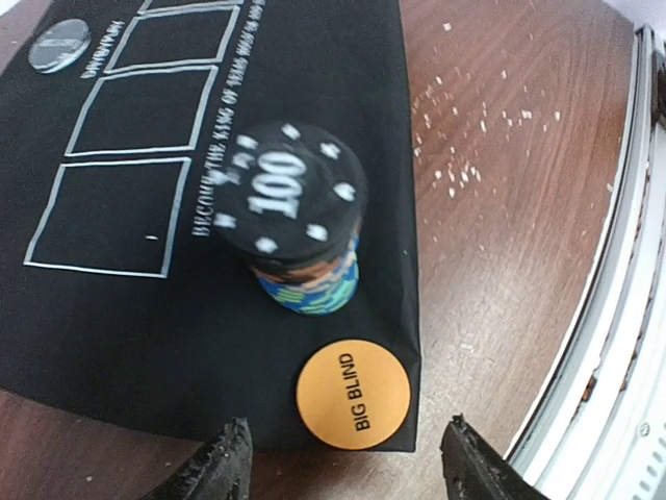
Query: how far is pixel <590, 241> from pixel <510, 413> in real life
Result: around 12.4 cm
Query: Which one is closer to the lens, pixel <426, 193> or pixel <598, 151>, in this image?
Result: pixel <426, 193>
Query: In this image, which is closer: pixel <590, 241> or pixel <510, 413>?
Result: pixel <510, 413>
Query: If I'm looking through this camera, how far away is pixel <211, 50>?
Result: around 20.7 cm
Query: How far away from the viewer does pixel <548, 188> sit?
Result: around 19.9 cm
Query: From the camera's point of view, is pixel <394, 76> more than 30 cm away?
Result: no
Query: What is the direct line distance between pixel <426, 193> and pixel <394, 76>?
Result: around 8.4 cm
